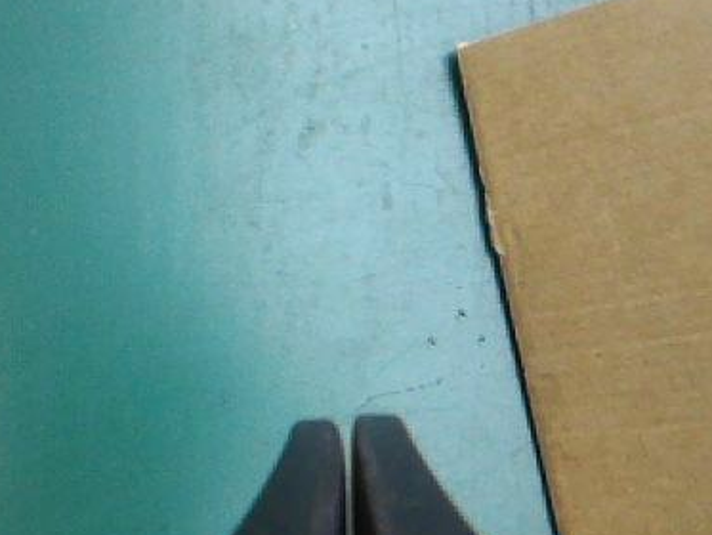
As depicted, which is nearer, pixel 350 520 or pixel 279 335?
pixel 350 520

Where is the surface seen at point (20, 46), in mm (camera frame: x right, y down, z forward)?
(-101, -66, 282)

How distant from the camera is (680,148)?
0.280m

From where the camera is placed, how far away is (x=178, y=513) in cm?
28.9

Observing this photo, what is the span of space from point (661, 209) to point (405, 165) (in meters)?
0.079

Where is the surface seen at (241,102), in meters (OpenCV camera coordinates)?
(-0.036, -0.052, 0.293)

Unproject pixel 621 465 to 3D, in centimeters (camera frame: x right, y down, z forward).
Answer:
(8.2, 6.1, 29.5)

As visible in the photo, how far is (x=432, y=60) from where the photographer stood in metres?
0.303

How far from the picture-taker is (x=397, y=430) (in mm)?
113

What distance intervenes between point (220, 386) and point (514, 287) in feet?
0.321

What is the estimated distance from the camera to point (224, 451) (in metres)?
0.292

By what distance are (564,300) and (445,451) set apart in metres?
0.061

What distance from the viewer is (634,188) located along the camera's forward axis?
0.936ft

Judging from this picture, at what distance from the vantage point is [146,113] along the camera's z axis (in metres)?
0.288

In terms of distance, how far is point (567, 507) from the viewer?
30.4 cm

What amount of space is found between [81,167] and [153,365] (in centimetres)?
6.4

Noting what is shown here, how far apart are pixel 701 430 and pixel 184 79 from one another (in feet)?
0.618

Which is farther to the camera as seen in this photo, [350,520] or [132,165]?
[132,165]

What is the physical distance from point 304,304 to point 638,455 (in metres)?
0.112

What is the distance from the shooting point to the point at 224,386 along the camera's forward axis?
29.2 cm

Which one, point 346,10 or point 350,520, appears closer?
point 350,520
